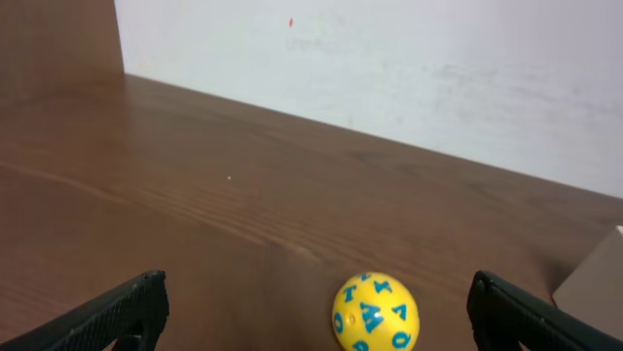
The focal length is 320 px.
What do the fingertips have to move, sideways, up/down and forward/back, to reach the yellow ball located at 375,317? Give it in mm.
Answer:
42 mm to the right, 106 mm down, 78 mm forward
